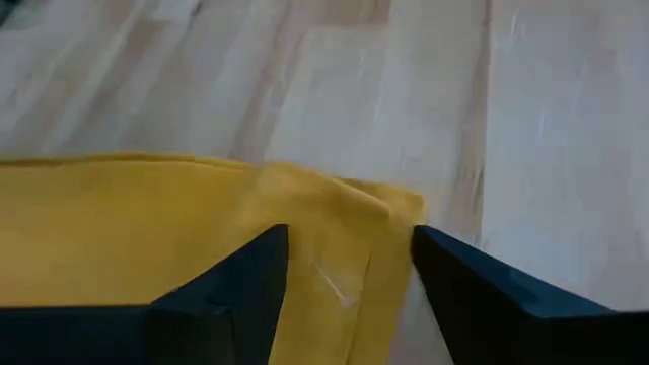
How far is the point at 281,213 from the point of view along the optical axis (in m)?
0.116

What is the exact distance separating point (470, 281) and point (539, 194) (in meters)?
0.046

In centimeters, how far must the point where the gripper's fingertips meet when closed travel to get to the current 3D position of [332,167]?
2.8

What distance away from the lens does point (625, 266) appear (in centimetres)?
8.7

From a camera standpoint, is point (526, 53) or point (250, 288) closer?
point (250, 288)

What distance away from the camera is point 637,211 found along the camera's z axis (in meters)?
0.092

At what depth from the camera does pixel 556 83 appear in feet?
0.377

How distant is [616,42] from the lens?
0.117 metres

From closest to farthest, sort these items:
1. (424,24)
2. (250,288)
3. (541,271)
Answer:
(250,288), (541,271), (424,24)

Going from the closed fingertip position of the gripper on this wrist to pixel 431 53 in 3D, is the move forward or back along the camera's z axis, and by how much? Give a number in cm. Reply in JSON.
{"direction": "forward", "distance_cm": 2.4}

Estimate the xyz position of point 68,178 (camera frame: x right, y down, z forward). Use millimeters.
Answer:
(-112, -2, 143)

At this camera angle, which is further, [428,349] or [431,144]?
[431,144]

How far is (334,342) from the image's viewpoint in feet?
0.318

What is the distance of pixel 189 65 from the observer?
16.7 cm

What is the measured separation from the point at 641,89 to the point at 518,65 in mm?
37

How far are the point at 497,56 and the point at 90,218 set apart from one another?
17.5 cm

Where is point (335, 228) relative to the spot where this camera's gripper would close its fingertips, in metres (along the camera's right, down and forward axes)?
(-0.007, -0.004, 0.001)

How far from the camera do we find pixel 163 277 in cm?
11.8

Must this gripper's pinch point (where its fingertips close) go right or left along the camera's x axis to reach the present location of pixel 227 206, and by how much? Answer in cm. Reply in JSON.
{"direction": "left", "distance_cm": 4.6}

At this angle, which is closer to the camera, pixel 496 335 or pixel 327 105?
pixel 496 335

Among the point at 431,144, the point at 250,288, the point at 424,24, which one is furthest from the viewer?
the point at 424,24

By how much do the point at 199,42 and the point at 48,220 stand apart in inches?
4.32

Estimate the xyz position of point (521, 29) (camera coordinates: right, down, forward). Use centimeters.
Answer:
(7.8, -6.1, 12.8)

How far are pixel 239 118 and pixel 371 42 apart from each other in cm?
6.7

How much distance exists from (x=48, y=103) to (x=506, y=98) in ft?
0.744

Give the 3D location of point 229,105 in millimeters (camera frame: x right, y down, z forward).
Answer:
(-42, -35, 147)

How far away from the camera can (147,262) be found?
122 mm
